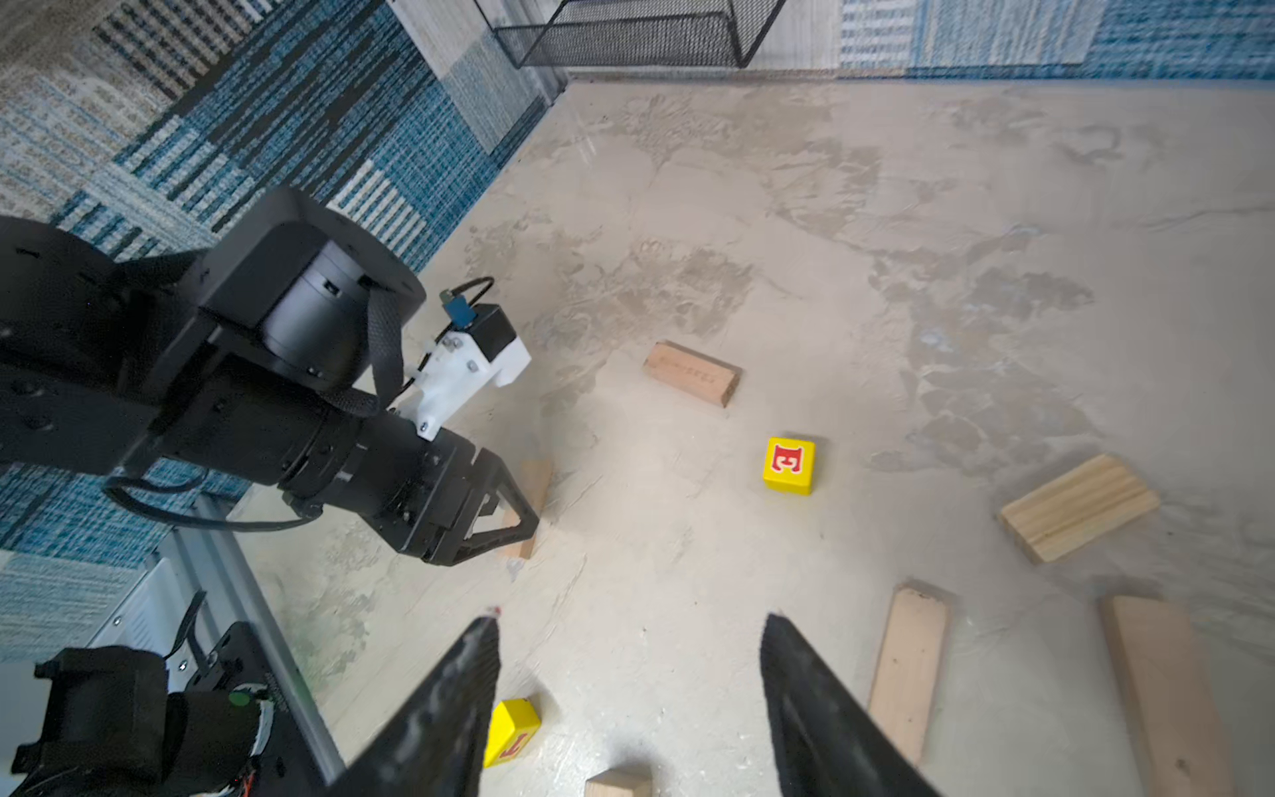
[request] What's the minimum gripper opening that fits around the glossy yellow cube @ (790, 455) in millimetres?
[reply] 29 millimeters.
